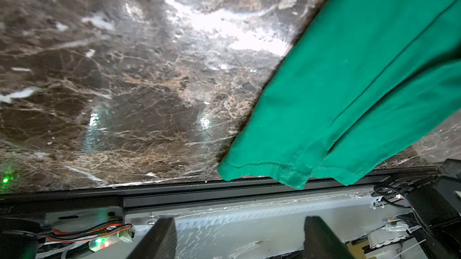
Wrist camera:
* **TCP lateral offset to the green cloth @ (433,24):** right: 12.8 centimeters
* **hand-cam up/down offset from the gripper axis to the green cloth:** up: 6.7 centimeters
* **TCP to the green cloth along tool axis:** 8.8 centimeters
